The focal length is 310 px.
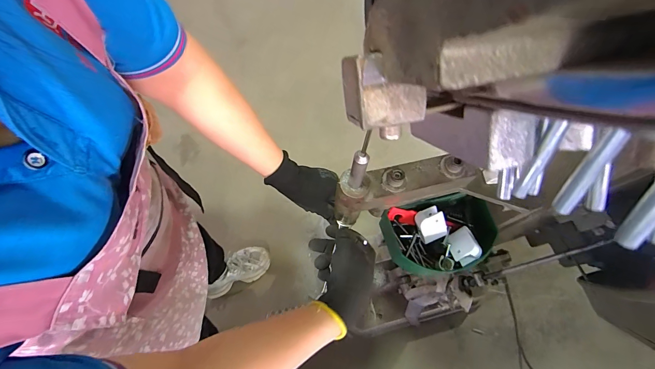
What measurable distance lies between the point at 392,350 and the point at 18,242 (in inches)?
49.95

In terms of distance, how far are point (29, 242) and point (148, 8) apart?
21.5 cm

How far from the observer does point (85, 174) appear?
0.689 ft

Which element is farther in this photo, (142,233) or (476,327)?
(476,327)

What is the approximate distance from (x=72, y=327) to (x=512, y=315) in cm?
138.9

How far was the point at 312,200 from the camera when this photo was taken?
1.518 feet

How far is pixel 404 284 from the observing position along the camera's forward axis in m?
1.033

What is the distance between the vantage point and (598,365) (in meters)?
1.098

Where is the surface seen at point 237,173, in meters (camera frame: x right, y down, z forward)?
(-0.428, -0.050, 1.464)

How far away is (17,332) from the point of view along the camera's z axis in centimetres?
17.8

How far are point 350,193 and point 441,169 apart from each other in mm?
128

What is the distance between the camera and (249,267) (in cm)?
113.9

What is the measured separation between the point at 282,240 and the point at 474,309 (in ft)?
2.655

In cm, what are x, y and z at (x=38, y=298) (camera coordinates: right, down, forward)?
(-17.3, 6.9, 18.5)

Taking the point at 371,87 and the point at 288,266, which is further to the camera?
the point at 288,266

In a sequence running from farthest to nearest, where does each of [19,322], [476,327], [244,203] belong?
[244,203] → [476,327] → [19,322]

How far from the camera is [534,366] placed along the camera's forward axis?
1150mm

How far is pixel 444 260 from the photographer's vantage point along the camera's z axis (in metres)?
0.436

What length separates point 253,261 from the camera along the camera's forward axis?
3.773 ft

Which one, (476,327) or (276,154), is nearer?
(276,154)

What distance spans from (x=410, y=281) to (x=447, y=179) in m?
0.711

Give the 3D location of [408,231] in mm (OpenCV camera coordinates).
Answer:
(119, 69, 455)

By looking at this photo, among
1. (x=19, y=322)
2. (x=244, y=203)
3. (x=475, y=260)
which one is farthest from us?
(x=244, y=203)
